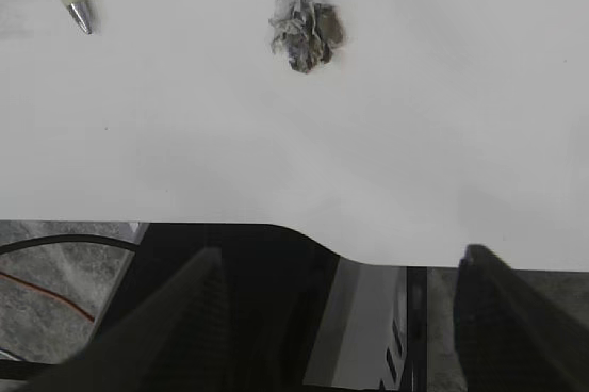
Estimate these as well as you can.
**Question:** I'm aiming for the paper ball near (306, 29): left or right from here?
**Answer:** left

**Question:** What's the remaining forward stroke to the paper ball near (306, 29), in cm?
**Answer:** 14.8 centimetres

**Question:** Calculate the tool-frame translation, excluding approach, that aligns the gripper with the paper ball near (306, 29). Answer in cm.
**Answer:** left by 1.2 centimetres; up by 2.5 centimetres

